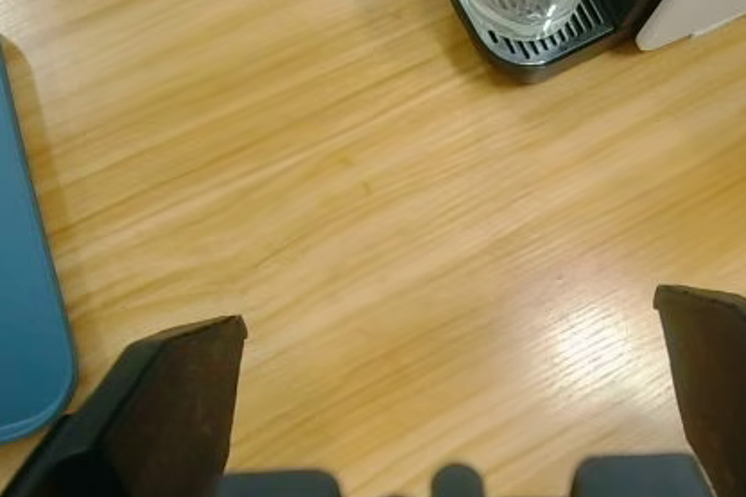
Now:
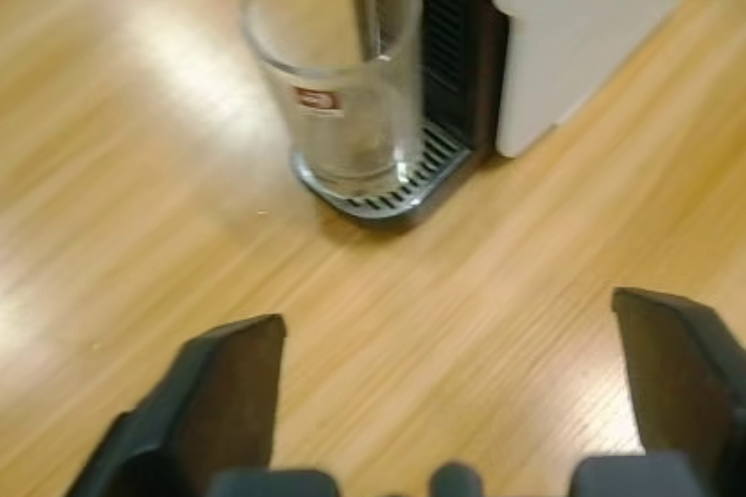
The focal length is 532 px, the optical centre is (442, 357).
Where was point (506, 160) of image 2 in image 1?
[637, 52]
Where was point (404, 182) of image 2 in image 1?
[545, 35]
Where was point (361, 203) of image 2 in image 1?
[499, 40]
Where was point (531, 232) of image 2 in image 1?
[631, 130]
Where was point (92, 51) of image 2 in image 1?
out of view
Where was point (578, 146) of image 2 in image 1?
[703, 64]
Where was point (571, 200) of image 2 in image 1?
[676, 114]
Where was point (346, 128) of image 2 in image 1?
out of view
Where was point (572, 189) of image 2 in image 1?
[682, 104]
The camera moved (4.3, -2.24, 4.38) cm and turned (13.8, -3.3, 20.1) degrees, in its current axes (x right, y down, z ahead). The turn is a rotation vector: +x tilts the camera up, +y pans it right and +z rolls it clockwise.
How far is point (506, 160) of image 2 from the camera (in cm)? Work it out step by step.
In image 1: (637, 52)
Lens distortion: small
Without the rotation = (637, 52) rotated by (-13.8, 3.3, -20.1) degrees = (562, 152)
Shift in x = 562 - 506 = 56 px
Pixels from centre = 562 - 442 = 120 px
Depth = (focal length * move right - pixels from centre * move ahead) / shift = (532 * 4.3 - 120 * 4.38) / 56 = (2287.6 - 525.6) / 56 = 1762 / 56 = 31.5 cm
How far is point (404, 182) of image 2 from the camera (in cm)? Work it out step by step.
In image 1: (545, 35)
Lens distortion: small
Without the rotation = (545, 35) rotated by (-13.8, 3.3, -20.1) degrees = (479, 168)
Shift in x = 479 - 404 = 75 px
Pixels from centre = 479 - 442 = 37 px
Depth = (focal length * move right - pixels from centre * move ahead) / shift = (532 * 4.3 - 37 * 4.38) / 75 = (2287.6 - 162.06) / 75 = 2125.54 / 75 = 28.3 cm
